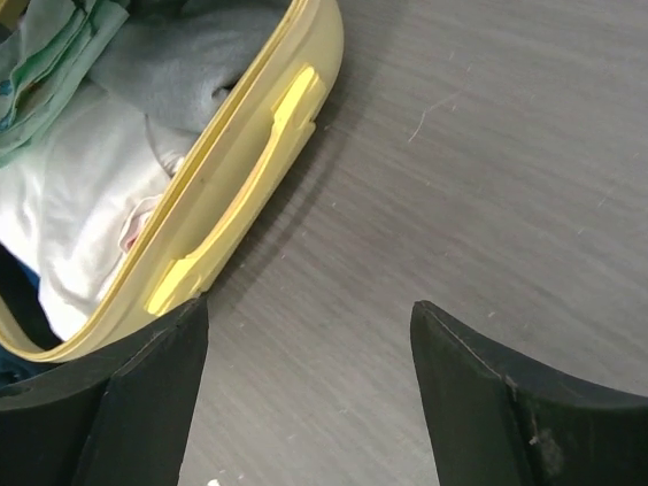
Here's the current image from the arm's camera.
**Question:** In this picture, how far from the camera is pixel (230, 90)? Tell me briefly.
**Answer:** The camera depth at pixel (230, 90) is 318 mm.

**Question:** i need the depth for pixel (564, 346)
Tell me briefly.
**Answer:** Pixel (564, 346) appears at a camera distance of 289 mm.

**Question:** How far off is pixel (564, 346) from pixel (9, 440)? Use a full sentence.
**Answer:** A string stretched from pixel (9, 440) to pixel (564, 346) would measure 308 mm.

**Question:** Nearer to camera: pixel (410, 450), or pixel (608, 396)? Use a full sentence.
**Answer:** Between pixel (608, 396) and pixel (410, 450), the nearer to the camera turns out to be pixel (608, 396).

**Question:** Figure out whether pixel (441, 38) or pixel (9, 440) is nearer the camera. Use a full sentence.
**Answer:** For pixel (9, 440) versus pixel (441, 38), closer to the camera is pixel (9, 440).

